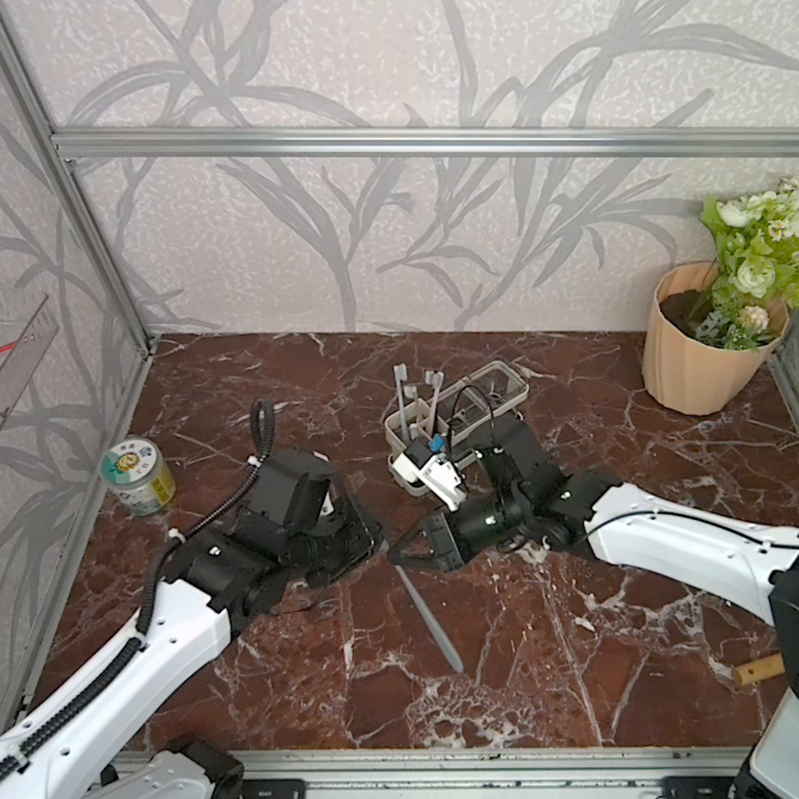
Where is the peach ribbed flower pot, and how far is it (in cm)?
(689, 373), 102.9 cm
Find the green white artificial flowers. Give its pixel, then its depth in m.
(770, 260), 0.933 m
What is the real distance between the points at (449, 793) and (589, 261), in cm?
82.8
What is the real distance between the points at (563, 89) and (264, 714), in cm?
90.9
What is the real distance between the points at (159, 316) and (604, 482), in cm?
91.4
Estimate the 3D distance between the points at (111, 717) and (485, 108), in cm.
85.1
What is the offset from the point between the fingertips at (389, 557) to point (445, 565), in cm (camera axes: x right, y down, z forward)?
6.5, -0.8, -7.1
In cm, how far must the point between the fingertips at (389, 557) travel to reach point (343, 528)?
10.8
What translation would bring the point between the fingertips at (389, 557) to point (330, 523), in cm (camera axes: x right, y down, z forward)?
-5.4, -5.8, -9.3
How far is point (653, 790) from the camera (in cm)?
78.2
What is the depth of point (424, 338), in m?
1.239
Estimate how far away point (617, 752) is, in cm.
81.5
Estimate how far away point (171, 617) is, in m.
0.511
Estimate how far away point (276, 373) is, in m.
1.182
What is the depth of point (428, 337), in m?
1.245
